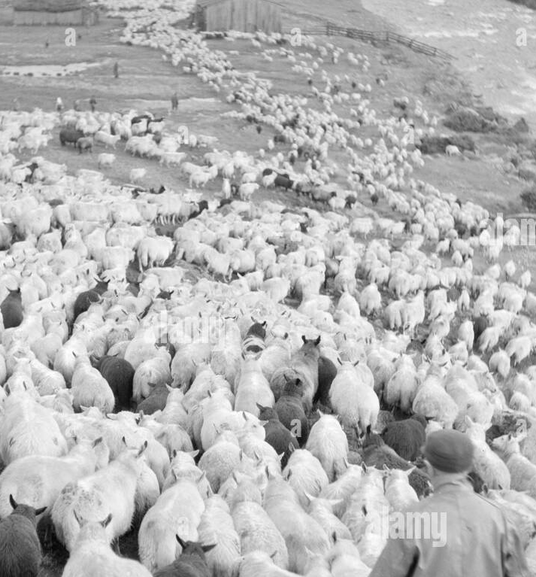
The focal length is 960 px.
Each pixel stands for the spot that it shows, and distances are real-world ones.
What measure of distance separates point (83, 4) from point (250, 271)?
23173 millimetres

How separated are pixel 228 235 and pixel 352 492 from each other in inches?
342

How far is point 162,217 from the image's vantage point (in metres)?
17.1

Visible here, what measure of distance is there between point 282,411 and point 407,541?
5622 millimetres

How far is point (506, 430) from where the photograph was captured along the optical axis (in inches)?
424

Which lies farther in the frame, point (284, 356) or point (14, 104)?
point (14, 104)

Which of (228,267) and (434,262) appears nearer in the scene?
(228,267)

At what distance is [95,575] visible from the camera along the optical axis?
5601 millimetres

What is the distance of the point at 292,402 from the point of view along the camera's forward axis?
33.1ft

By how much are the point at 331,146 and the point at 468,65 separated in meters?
15.2

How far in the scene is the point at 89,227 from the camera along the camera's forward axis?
15.2 metres

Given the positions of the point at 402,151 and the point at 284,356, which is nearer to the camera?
the point at 284,356

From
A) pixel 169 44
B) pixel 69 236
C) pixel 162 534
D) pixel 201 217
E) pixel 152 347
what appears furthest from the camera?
pixel 169 44

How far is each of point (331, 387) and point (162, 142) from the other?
12.9 m

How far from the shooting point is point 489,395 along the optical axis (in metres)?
11.8

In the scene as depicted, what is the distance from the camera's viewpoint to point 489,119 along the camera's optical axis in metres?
34.9

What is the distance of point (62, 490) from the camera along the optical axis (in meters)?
6.76

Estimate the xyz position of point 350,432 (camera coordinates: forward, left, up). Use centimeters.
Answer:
(1046, -89, -155)

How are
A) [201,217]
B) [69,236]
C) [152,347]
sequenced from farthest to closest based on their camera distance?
[201,217]
[69,236]
[152,347]

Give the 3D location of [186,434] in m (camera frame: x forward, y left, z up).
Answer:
(8.79, 0.75, -1.34)

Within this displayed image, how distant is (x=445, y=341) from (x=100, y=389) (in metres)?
6.44

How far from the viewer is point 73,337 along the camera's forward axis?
10839 mm

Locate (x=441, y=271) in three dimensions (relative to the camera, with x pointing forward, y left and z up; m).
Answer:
(16.79, -2.93, 0.26)
